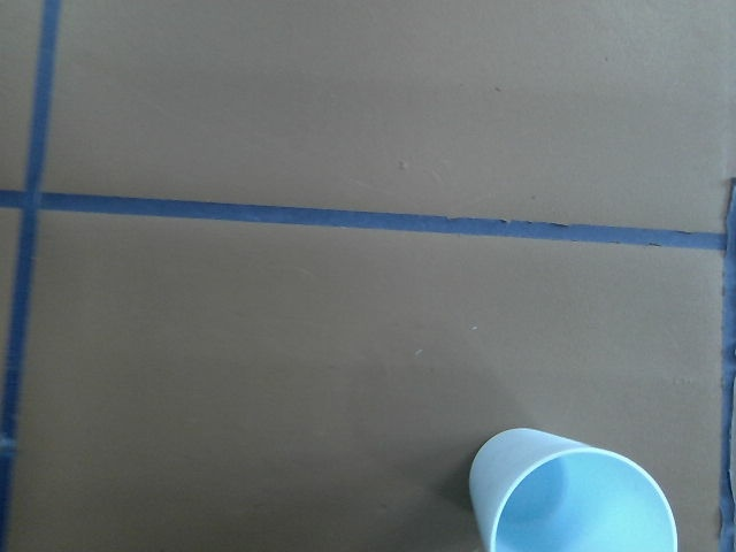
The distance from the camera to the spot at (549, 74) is 31.1cm.
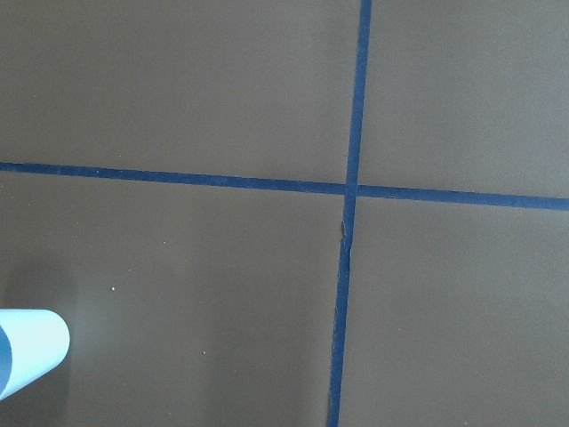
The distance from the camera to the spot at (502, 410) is 34.1cm.
